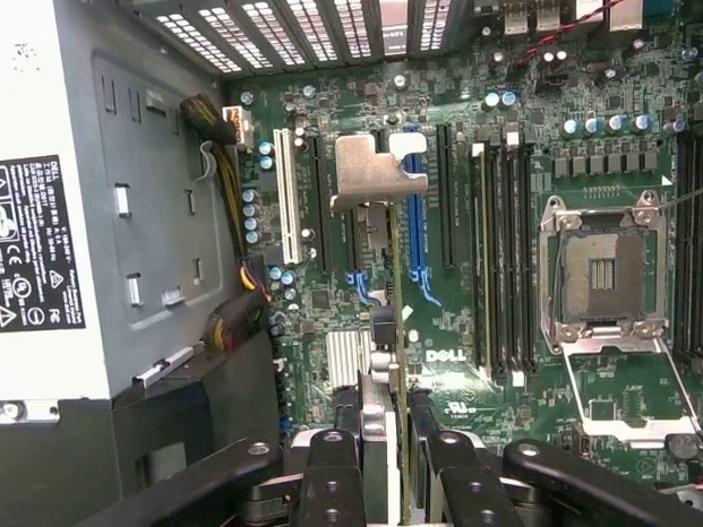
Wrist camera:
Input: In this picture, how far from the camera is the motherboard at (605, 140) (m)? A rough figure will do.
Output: It's 0.27 meters away.
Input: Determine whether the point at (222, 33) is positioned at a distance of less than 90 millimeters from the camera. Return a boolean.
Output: false
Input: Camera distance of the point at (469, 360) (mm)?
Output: Roughly 296 millimeters.
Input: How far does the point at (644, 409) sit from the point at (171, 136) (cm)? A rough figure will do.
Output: It's about 33 centimeters.
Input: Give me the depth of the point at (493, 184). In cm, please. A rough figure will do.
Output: Depth: 28 centimeters.
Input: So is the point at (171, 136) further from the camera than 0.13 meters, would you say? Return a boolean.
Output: true
